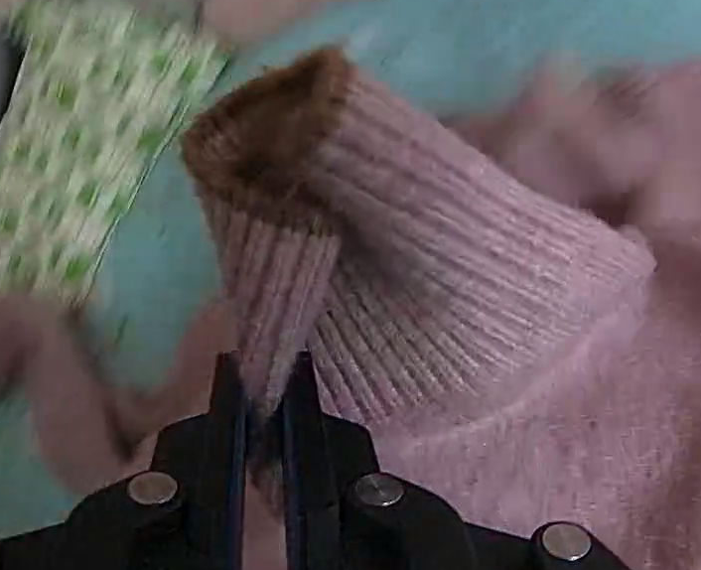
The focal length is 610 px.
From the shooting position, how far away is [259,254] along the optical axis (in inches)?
3.60

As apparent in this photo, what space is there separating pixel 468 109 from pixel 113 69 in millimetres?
373

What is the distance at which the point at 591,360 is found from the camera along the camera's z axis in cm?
16.3

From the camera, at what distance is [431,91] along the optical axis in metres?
0.361

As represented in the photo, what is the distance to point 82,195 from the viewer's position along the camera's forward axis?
0.555 m

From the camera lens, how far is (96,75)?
1.759 feet

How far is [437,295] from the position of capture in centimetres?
11.6

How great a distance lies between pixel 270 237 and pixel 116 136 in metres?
0.519

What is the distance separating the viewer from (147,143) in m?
0.550

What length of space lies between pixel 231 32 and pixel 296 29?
0.208 feet

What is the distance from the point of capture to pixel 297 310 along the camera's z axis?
95 millimetres

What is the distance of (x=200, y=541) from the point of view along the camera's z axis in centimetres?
7.0

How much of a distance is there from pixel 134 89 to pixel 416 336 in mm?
507

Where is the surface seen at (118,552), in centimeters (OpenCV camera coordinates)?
(-2.5, 3.1, 6.2)

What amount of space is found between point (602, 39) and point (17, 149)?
54.6 cm

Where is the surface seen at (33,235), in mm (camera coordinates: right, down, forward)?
(-320, -45, 563)

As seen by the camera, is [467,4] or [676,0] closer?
[676,0]

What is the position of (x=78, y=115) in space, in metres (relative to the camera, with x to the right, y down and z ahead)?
(-0.264, -0.164, 0.542)

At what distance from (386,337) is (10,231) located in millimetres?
572
